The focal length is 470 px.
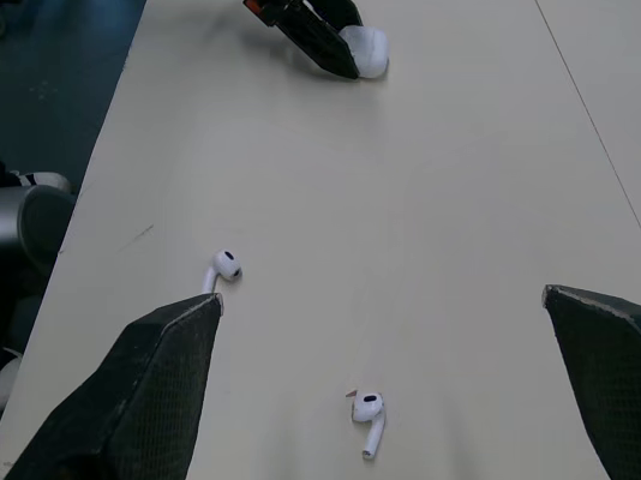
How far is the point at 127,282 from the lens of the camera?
262 mm

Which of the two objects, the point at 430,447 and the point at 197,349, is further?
the point at 430,447

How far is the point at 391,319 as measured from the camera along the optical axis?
0.262 meters

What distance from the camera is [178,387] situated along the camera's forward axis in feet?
0.257

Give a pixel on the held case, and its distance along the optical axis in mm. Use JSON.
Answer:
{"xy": [367, 51], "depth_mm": 372}

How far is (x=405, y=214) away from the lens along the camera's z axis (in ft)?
1.002

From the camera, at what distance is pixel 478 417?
0.234 m

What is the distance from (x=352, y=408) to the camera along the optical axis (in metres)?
0.232

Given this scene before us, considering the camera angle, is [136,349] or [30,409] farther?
[30,409]

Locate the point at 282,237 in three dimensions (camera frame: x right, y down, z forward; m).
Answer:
(-0.022, -0.002, 0.286)

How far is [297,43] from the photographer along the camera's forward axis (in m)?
0.358

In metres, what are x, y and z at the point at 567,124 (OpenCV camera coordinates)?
(0.203, -0.095, 0.377)

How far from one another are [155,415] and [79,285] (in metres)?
0.219

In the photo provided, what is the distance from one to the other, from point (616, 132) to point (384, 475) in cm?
34.0

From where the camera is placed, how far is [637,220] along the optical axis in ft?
1.088

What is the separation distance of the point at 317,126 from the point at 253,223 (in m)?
0.098

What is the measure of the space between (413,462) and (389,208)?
155 mm

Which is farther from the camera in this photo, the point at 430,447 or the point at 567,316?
the point at 430,447
